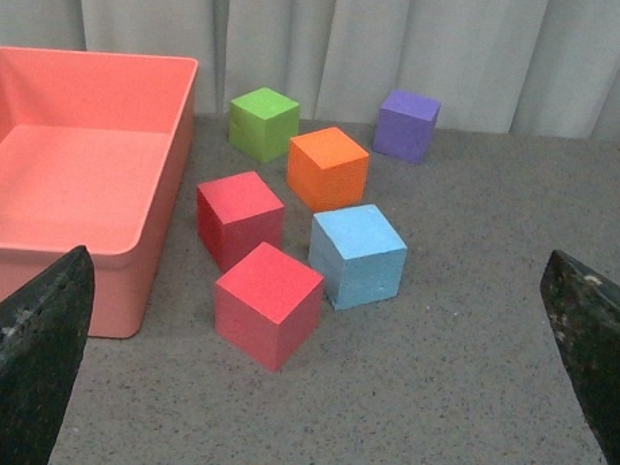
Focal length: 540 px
1. Looking at the image, is the nicked block at (240,211) situated on the gripper's left or right?
Left.
2. With 50 cm more along my pointing direction, would I still be short of the nicked block at (240,211)? Reply YES or NO.
NO.
